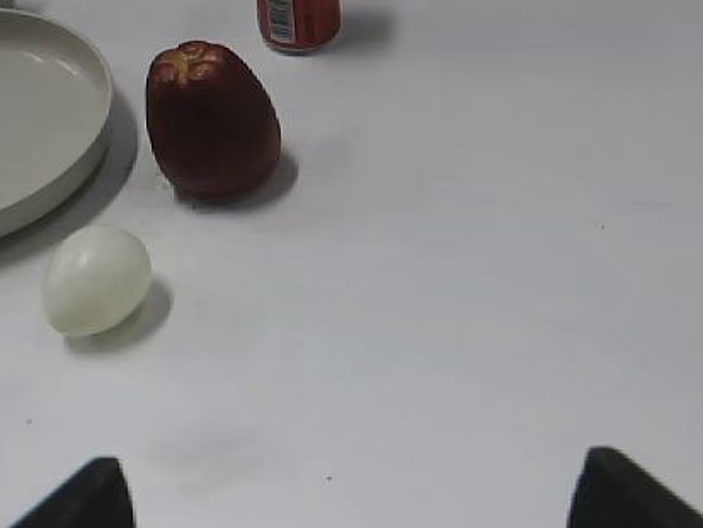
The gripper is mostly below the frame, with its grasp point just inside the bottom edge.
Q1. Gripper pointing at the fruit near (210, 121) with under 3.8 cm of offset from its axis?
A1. No

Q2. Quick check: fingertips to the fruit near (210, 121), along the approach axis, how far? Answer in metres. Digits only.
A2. 0.305

